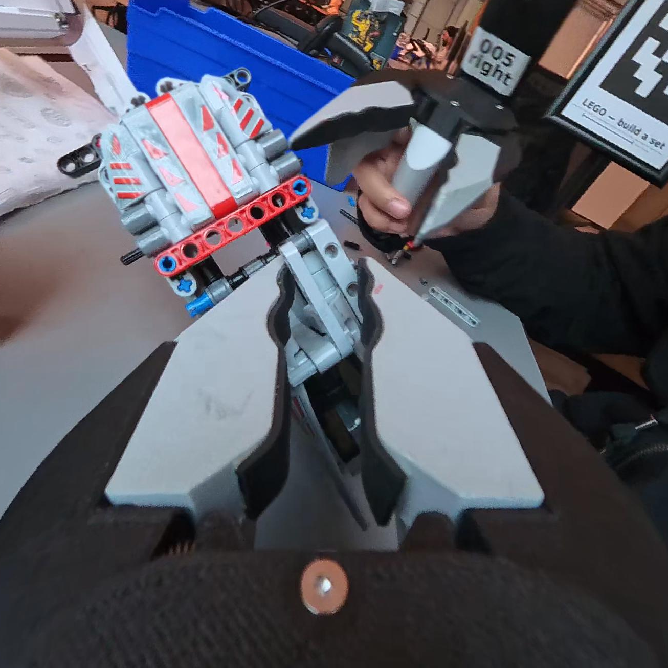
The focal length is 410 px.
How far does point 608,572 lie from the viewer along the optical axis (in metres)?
0.058

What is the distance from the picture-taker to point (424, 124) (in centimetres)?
26.1

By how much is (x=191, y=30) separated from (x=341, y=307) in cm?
40.4

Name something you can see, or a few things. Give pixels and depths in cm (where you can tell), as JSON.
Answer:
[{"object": "lego model", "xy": [203, 175], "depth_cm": 12.0}, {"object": "blue bin", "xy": [230, 58]}]

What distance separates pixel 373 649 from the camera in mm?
48

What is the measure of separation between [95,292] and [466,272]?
339mm

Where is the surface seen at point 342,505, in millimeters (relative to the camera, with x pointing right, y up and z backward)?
(4, -77, -196)

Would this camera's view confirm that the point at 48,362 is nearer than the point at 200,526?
No

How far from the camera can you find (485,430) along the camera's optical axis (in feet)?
0.250

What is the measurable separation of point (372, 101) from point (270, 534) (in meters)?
0.224

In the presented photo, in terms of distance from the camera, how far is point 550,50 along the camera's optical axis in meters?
4.652

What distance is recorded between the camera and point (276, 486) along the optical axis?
0.258ft

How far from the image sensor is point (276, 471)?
77 millimetres

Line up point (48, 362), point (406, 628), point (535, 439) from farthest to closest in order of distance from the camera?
point (48, 362), point (535, 439), point (406, 628)

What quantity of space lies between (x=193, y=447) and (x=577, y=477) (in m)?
0.063

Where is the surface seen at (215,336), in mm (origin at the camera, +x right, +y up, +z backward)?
(-27, 0, -95)

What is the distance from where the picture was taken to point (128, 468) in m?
0.069
